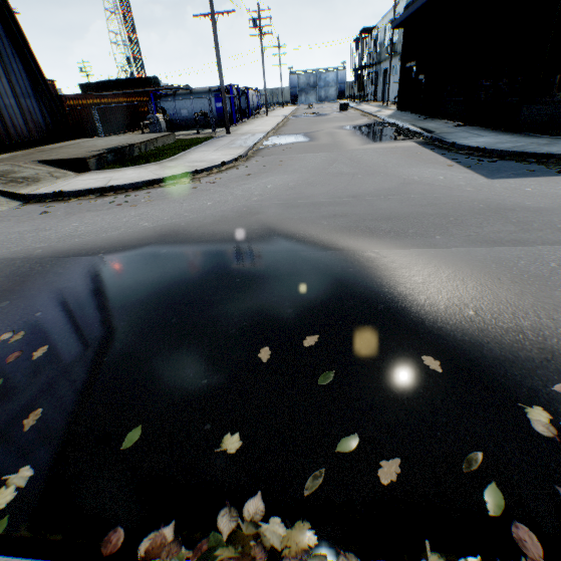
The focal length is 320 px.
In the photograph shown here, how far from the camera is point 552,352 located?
110 inches

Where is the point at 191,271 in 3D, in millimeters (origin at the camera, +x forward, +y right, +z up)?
(4519, -1267, 137)

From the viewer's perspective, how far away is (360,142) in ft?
46.1

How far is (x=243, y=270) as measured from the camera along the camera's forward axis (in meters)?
4.44

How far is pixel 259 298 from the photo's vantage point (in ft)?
12.5

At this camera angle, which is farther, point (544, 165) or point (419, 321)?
point (544, 165)

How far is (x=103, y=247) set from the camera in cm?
553

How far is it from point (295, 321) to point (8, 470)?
2.47m

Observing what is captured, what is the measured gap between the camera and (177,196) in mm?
8188

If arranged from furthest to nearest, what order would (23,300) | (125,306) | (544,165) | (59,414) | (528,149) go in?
(528,149) → (544,165) → (23,300) → (125,306) → (59,414)

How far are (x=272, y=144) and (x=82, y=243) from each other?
475 inches

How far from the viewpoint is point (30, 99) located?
15.8 metres

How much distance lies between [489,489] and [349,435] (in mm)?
814

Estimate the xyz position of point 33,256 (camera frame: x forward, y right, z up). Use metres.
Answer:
(5.40, -4.21, 0.42)

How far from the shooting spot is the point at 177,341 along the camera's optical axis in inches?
127

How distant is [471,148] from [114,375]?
11.8 meters

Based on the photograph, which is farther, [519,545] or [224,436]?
[224,436]

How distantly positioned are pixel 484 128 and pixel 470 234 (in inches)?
458

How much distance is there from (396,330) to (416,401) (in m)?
0.82

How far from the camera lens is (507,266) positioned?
13.3 ft

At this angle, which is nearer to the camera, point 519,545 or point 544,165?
point 519,545

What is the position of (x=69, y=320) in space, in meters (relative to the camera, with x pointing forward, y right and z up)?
(3.68, -2.43, -0.45)

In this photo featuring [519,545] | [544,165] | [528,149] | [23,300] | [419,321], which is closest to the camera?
[519,545]
